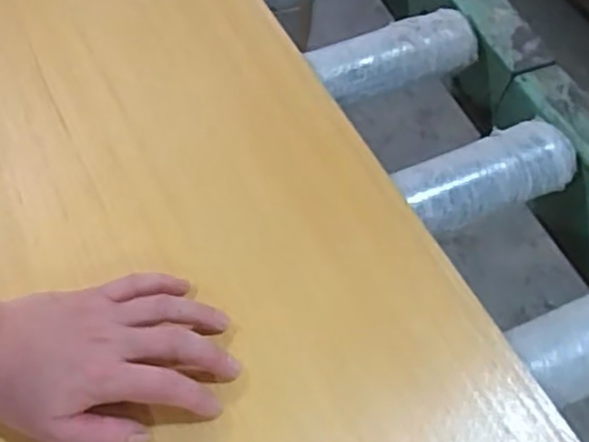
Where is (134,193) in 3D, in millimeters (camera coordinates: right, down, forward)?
(-120, -22, 529)

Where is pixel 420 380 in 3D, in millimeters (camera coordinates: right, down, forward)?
(78, 100, 489)

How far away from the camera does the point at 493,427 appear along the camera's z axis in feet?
1.557

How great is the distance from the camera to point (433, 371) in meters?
0.492

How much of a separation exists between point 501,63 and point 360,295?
29.3 centimetres

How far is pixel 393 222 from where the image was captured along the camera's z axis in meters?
0.543

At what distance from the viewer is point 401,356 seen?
497 millimetres

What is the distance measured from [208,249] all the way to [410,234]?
14.7 cm

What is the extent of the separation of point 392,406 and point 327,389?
42 mm

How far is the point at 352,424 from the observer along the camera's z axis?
0.470 m

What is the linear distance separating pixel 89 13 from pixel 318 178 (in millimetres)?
252

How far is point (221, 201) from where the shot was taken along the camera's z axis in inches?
20.93

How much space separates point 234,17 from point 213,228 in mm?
196

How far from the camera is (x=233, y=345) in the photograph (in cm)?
48.0

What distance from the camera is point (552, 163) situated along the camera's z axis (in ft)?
2.041

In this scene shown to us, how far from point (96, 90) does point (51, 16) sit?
91 mm

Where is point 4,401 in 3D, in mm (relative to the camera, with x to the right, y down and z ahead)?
(-167, 102, 413)

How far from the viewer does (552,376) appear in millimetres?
536
